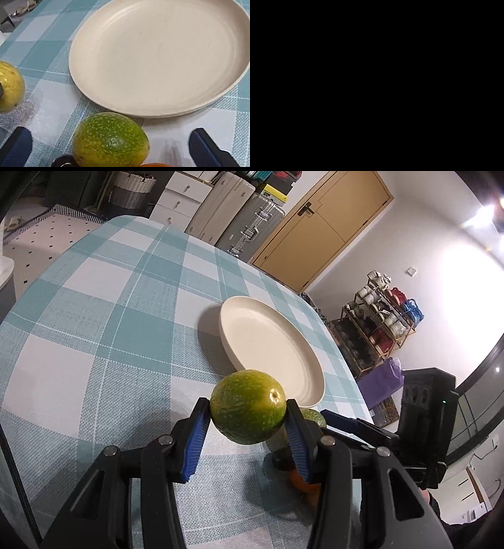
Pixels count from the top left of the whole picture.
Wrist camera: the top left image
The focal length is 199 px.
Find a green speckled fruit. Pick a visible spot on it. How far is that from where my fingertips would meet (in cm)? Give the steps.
Where the fingertips would meet: pixel (111, 132), depth ≈ 12.9 cm
Green speckled fruit: pixel (110, 145), depth ≈ 11.6 cm
Forward = object depth - fingertip depth = 11.6 - 12.9 = -1.3 cm
Right of the fingertips ≈ -0.1 cm
Down from the fingertips ≈ 0.5 cm
Distance = √(forward² + right² + down²) = √((-1.3)² + (-0.1)² + 0.5²) = 1.4 cm
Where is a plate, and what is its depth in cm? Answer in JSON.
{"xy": [161, 50], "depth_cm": 20.6}
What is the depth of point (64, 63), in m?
0.257
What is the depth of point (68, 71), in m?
0.245
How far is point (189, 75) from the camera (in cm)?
17.5
